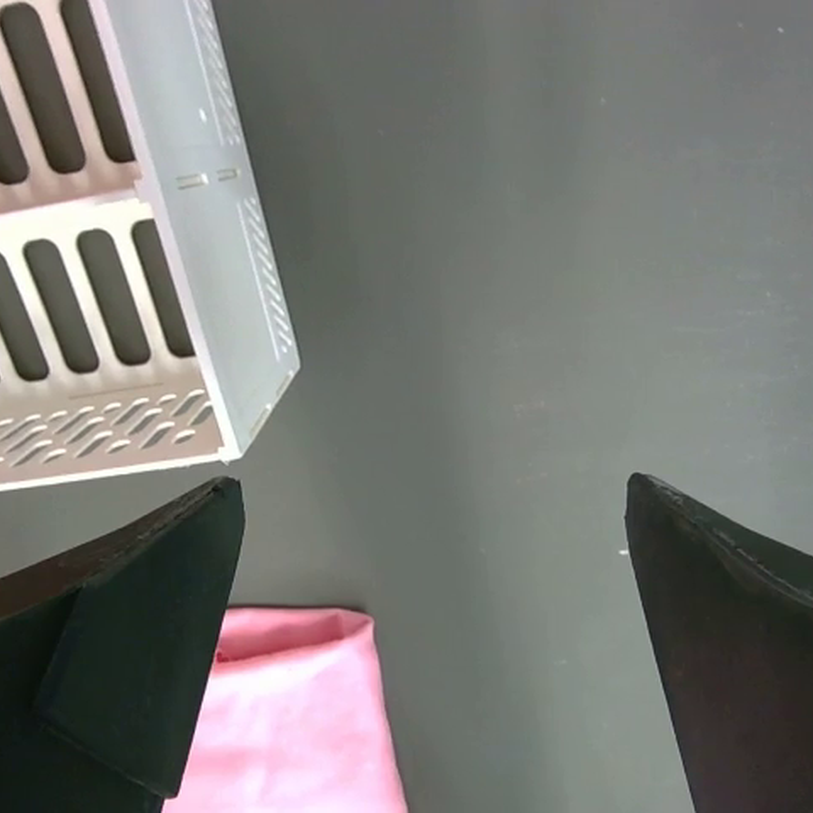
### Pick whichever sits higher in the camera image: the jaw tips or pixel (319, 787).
the jaw tips

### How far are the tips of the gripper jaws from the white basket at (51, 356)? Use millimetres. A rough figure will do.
216

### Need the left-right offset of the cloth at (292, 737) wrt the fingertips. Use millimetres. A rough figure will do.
left by 70

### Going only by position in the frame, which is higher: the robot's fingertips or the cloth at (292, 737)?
the robot's fingertips

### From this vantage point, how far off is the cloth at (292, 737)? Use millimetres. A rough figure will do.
336

